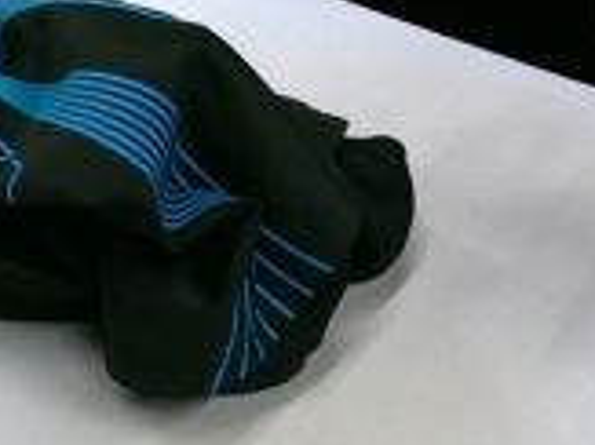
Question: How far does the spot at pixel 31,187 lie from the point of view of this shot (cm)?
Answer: approx. 22.2 centimetres

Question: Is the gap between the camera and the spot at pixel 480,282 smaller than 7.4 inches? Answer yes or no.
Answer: no

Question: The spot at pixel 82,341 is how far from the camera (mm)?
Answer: approx. 274 millimetres

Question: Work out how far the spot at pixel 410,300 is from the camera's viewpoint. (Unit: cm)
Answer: approx. 32.3 centimetres

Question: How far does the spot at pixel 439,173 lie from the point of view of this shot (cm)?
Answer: approx. 41.6 centimetres

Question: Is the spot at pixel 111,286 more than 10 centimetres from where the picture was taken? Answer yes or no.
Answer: yes

